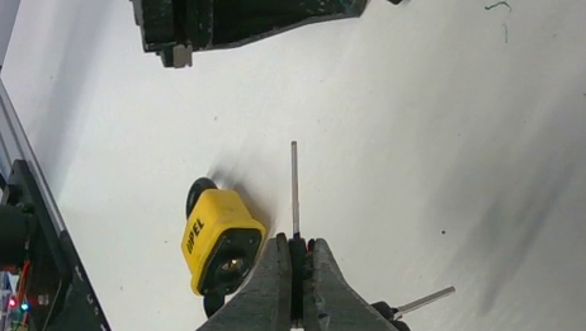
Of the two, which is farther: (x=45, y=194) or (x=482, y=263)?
(x=45, y=194)

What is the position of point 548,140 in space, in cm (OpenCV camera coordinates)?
(8.7, -0.9, 18.5)

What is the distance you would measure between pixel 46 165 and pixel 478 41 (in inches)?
17.99

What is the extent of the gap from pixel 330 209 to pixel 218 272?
0.068m

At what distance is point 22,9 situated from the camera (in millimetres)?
663

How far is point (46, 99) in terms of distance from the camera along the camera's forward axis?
22.31 inches

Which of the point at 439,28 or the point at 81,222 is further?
the point at 81,222

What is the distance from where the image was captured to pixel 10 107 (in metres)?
0.653

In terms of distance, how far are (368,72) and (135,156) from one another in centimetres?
22.0

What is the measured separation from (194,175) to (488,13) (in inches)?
7.93

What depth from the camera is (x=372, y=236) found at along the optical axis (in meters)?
0.235

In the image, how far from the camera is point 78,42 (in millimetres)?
518

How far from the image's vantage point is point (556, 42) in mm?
188

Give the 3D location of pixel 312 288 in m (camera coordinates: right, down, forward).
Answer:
(0.004, 0.023, 0.103)

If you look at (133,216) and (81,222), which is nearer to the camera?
(133,216)

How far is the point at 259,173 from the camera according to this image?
297 millimetres

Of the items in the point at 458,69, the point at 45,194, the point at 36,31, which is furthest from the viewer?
the point at 36,31

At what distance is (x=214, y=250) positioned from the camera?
0.883ft

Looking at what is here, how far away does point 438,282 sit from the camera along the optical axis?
0.208 metres

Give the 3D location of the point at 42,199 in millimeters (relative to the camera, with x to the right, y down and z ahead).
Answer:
(-241, 33, 532)

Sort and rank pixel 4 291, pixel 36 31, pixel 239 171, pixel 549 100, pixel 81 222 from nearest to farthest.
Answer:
pixel 549 100, pixel 239 171, pixel 81 222, pixel 4 291, pixel 36 31

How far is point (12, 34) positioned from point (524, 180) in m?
0.678

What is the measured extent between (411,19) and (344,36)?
0.038 metres
